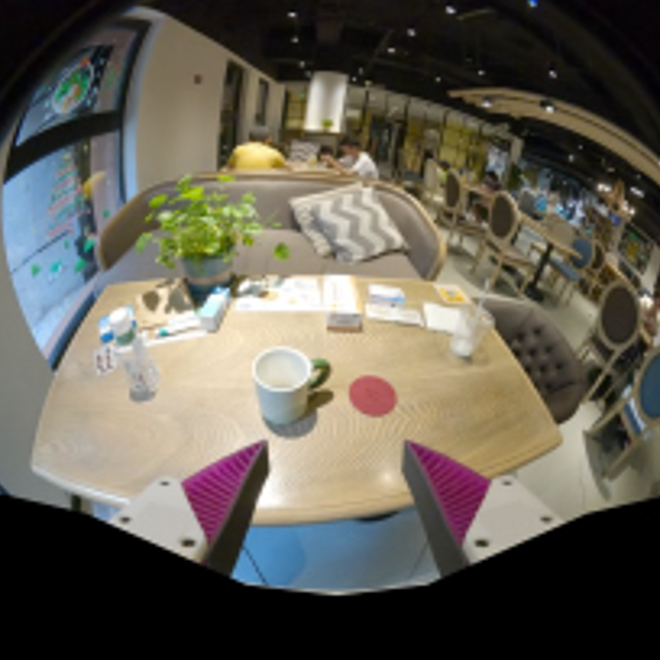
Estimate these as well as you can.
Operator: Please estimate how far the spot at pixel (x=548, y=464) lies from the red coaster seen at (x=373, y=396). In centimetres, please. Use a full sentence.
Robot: The distance separating the spot at pixel (x=548, y=464) and the red coaster seen at (x=373, y=396) is roughly 144.7cm.
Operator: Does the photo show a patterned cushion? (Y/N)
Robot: Y.
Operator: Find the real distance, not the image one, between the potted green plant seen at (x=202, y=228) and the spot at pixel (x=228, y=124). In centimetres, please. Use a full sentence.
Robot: A straight line from the potted green plant seen at (x=202, y=228) to the spot at pixel (x=228, y=124) would be 396.0cm long.
